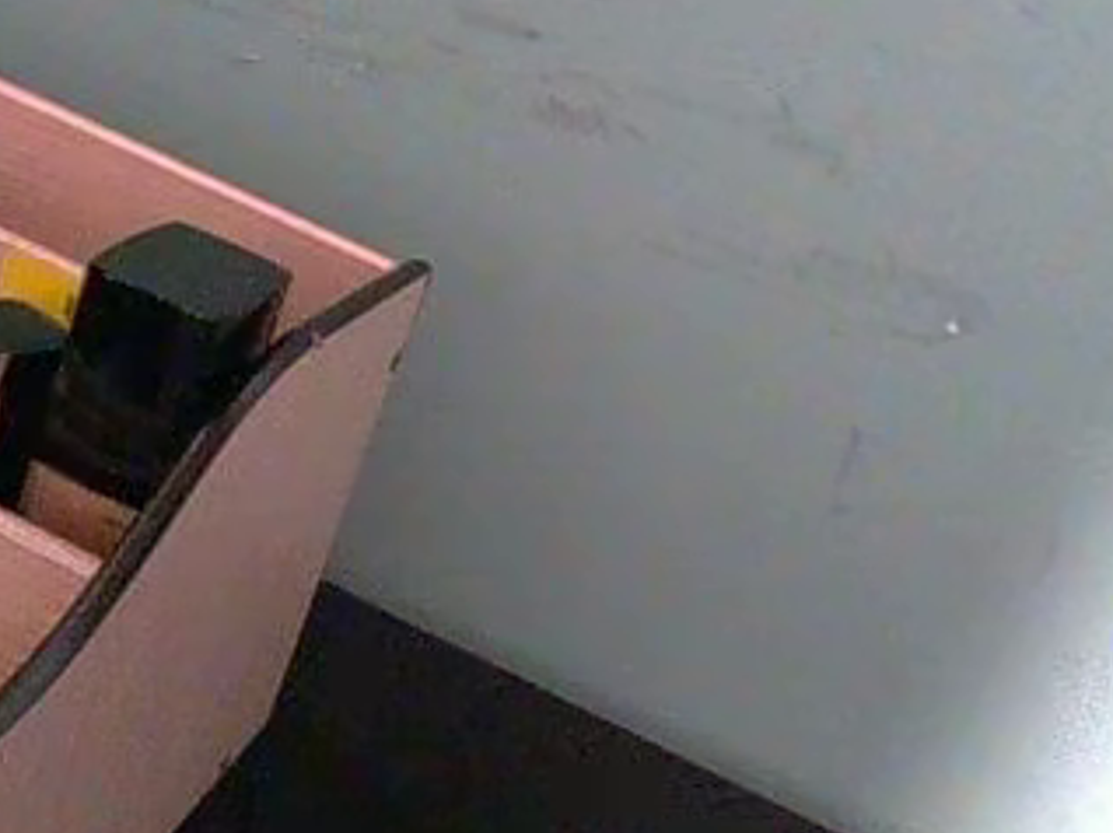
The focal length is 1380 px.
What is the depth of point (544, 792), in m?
0.392
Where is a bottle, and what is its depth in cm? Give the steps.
Location: (180, 306)
Opposite edges: (65, 354), (212, 419)
Size in pixels = √((212 - 65)² + (419 - 354)²) = 161 px
Physical size ≈ 2.7 cm
Distance from the camera = focal length · physical size / size in pixels = 1380 · 2.7 / 161 = 23.1 cm
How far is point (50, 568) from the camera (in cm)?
22.8
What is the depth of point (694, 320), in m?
0.401
